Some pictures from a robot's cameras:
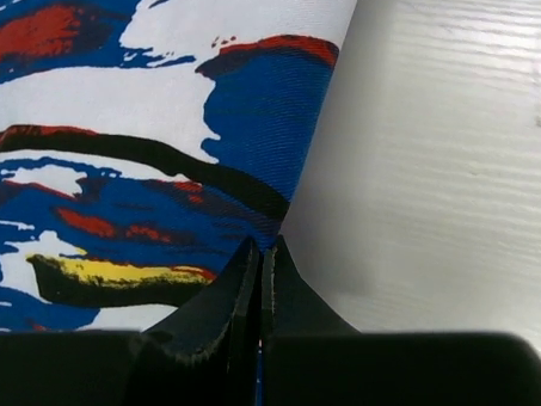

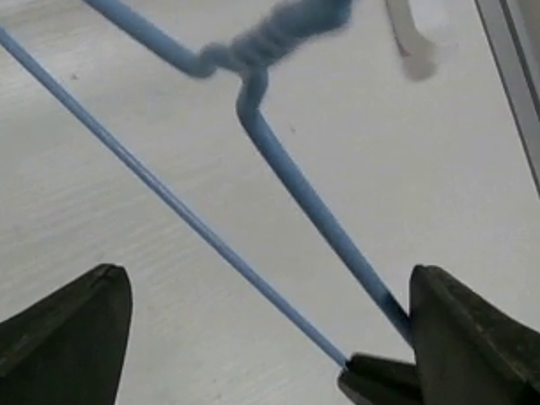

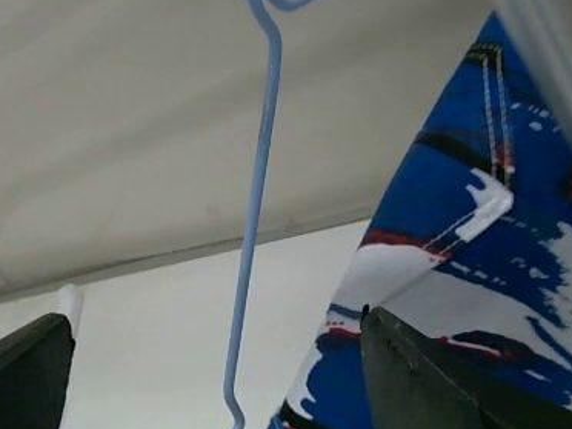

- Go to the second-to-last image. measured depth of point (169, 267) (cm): 35.9
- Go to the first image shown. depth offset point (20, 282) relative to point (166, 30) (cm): 3.3
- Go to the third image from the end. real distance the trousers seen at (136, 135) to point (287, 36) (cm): 7.8
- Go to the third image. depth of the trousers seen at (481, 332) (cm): 26.6
